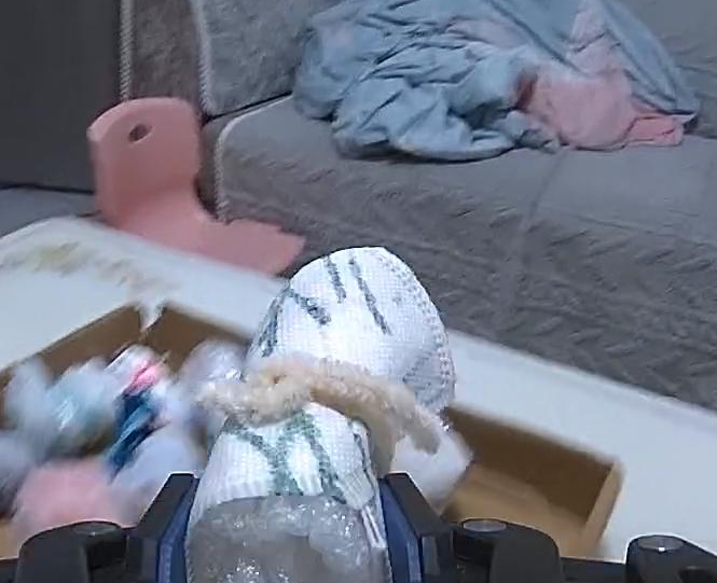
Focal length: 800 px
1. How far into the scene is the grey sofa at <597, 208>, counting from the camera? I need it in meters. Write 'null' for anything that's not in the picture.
1.19 m
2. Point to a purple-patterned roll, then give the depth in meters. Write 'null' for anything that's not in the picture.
null
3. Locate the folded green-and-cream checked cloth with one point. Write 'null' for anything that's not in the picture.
null
